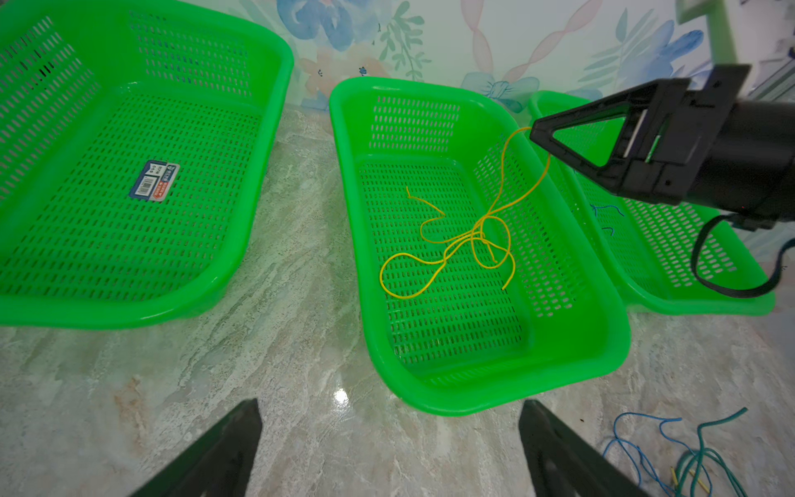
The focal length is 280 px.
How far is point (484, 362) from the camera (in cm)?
31.0
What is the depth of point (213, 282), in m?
0.196
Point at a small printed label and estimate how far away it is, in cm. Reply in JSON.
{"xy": [155, 178], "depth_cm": 32.1}
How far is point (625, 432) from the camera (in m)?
0.317
